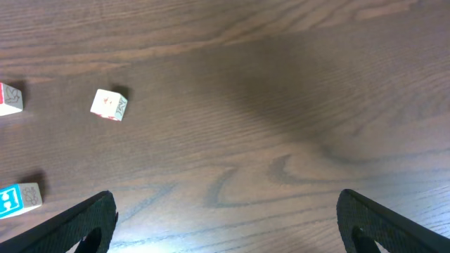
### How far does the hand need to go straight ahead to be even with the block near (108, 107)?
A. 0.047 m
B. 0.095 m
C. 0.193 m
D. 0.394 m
C

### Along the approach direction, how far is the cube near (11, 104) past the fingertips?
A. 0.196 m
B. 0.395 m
A

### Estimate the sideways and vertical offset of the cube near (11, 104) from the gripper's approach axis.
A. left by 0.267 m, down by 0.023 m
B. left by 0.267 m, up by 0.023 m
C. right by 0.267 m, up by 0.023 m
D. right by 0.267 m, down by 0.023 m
A

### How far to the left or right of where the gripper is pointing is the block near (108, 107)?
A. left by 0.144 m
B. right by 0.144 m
A

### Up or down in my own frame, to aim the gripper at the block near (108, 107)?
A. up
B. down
B

